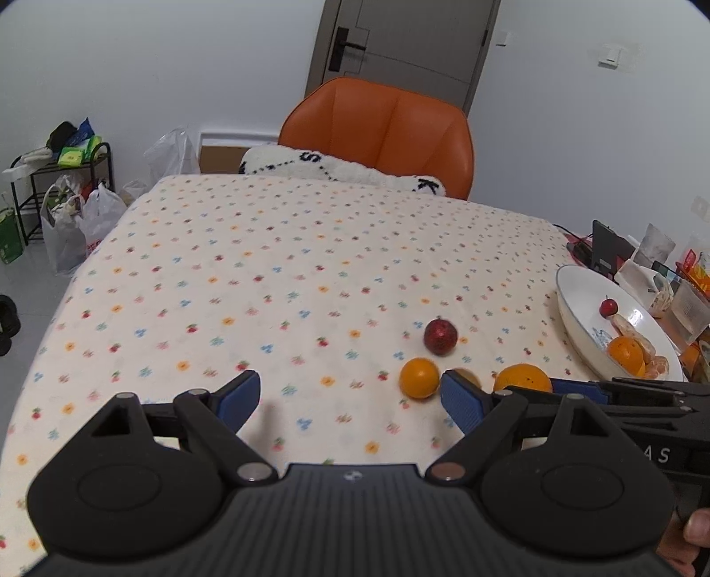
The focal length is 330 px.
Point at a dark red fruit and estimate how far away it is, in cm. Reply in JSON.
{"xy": [439, 333], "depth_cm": 22.4}
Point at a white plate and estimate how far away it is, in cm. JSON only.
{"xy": [582, 289], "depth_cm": 33.1}
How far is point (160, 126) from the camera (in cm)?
125.6
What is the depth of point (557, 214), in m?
1.052
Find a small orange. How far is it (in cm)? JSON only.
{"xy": [417, 375], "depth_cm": 18.9}
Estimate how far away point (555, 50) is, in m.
0.887
